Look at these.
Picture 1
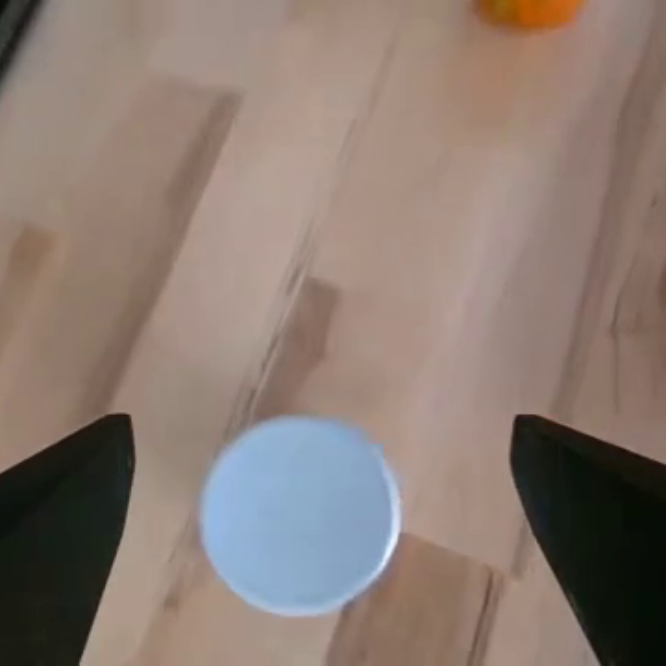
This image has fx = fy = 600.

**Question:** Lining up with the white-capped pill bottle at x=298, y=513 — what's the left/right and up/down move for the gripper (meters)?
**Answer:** Shift 0.006 m left and 0.012 m down.

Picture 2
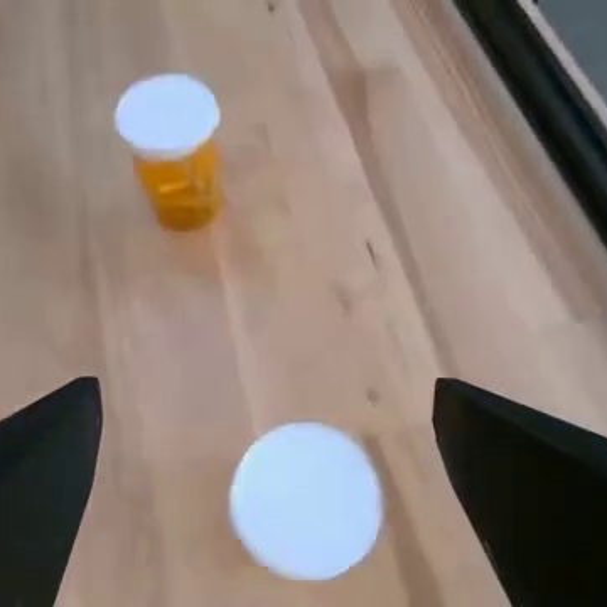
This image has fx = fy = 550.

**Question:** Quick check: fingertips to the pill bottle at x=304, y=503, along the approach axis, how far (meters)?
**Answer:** Around 0.036 m forward.

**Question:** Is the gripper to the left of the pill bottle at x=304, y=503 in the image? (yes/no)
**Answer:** yes

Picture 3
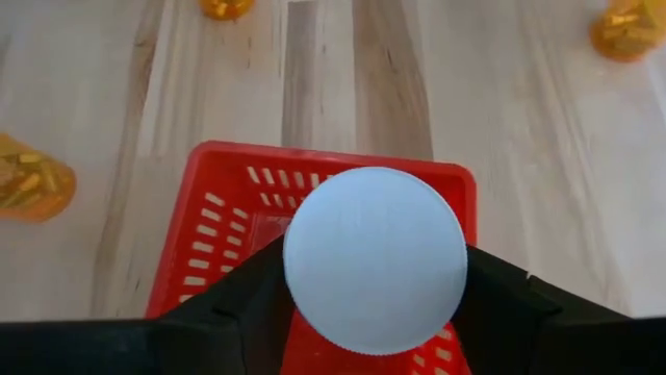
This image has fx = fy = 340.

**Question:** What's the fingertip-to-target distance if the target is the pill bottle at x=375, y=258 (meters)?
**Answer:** 0.028 m.

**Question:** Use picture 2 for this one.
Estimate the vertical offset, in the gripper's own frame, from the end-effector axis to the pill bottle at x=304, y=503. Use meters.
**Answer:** 0.057 m down relative to the gripper axis.

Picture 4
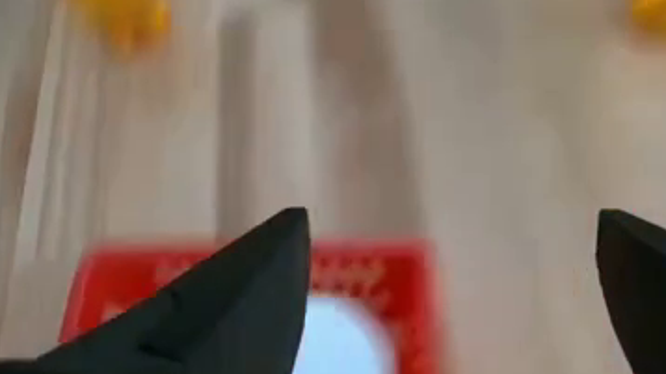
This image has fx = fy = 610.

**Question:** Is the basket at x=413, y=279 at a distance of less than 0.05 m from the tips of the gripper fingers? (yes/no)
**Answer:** no

